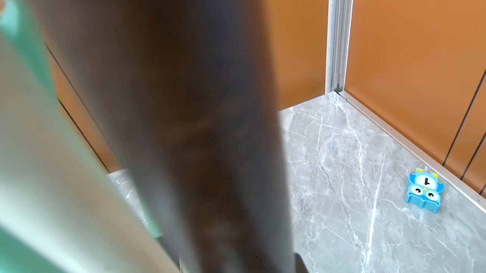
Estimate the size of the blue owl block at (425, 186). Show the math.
True size ≈ 6.9 cm
Opposite edges: (420, 207), (430, 171)
Apparent size = √((430 − 420)² + (207 − 171)²) = 37 px
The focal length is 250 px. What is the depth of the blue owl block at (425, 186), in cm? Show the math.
Depth = focal length × true size / apparent size = 250 × 6.9 / 37 = 46.6 cm
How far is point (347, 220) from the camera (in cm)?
42.7
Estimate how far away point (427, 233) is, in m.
0.395
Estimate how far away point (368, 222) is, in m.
0.420
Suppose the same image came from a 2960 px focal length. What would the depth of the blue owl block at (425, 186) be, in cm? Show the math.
Depth = focal length × true size / apparent size = 2960 × 6.9 / 37 = 552.0 cm
